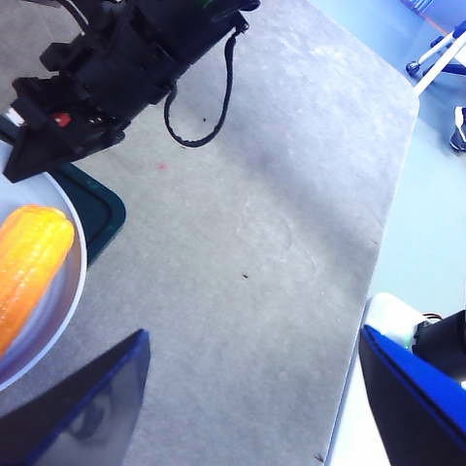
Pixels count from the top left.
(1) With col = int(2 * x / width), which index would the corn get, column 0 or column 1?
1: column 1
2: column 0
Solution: 2
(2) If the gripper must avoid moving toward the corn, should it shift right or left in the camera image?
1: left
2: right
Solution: 2
